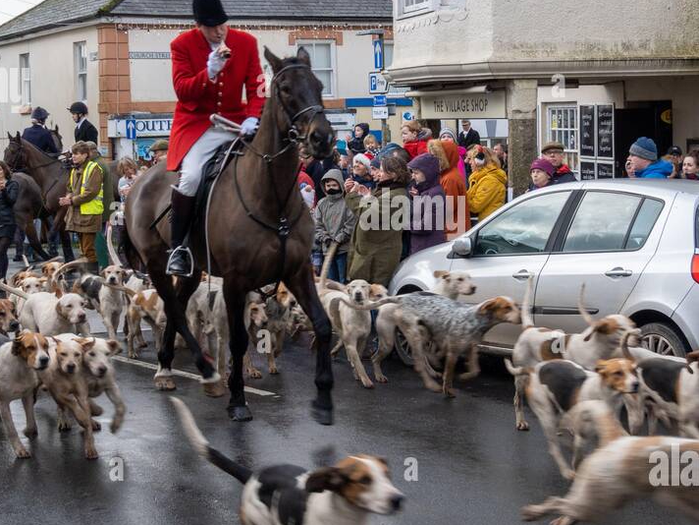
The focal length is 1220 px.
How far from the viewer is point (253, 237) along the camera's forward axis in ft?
31.2

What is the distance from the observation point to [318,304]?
949 centimetres

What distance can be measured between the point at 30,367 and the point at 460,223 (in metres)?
6.56

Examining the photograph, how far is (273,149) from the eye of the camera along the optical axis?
31.2ft

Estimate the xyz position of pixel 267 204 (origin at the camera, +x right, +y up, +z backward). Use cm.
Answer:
(-63, 44, -949)

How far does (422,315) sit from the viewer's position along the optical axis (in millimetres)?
10607

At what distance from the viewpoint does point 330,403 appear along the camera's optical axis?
9177mm

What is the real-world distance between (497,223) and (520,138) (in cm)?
717

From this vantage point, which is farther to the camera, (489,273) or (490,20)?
(490,20)

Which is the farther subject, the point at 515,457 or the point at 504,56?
the point at 504,56

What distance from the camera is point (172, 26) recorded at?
121 feet

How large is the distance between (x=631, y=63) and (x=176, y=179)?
28.9ft

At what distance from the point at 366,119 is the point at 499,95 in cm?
2163

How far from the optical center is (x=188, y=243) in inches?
404

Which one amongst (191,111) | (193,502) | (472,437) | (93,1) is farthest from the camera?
(93,1)

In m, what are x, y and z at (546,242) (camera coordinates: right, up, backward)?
(1.69, 0.17, -10.43)

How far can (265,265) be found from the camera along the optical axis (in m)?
9.52

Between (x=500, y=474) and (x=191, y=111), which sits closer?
(x=500, y=474)

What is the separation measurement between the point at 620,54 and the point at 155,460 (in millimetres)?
11269

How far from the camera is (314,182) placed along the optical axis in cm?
1686

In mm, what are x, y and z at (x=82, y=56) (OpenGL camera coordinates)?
(-8284, 6407, -38499)

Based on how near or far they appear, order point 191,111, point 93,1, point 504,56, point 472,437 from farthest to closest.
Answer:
point 93,1, point 504,56, point 191,111, point 472,437

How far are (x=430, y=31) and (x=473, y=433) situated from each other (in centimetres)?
1089
